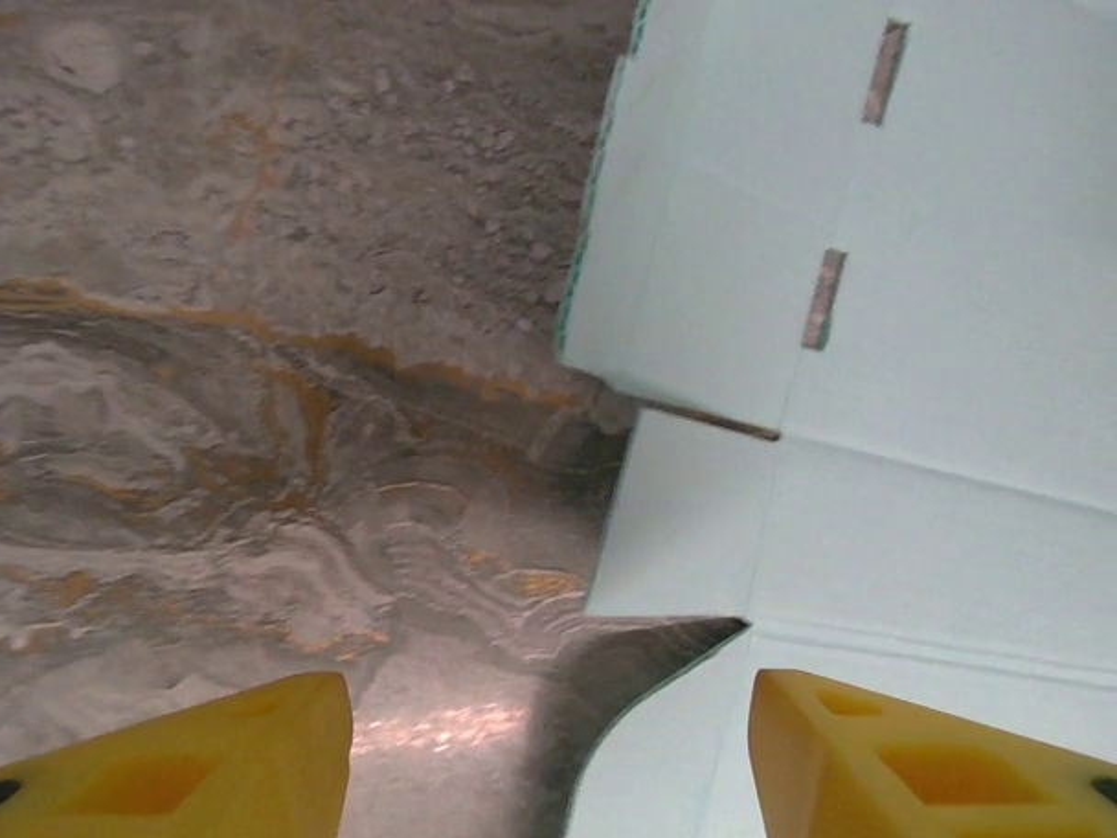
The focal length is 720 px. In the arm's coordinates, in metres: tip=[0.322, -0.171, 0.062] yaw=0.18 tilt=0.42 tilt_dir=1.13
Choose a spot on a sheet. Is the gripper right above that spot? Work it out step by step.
Sheet: at (897, 423)
Where the gripper would land: (486, 601)
Offset right in the picture ~ 0.089 m
Offset up in the picture ~ 0.032 m
Picture right, in the arm's axes = (cos(yaw), sin(yaw)) = (cos(0.18), sin(0.18)) = (0.984, 0.179)
Picture up, in the arm's axes = (-sin(yaw), cos(yaw)) = (-0.179, 0.984)
Move = offset right * picture right + offset up * picture up = 0.089 * (0.984, 0.179) + 0.032 * (-0.179, 0.984) = (0.082, 0.047) m
New position = tip + move = (0.322, -0.171) + (0.082, 0.047) = (0.404, -0.124) m
Length of the move = sqrt(0.082**2 + 0.047**2) = 0.095 m
Lined up (within 0.02 m)? 0.095 >= 0.02, so no
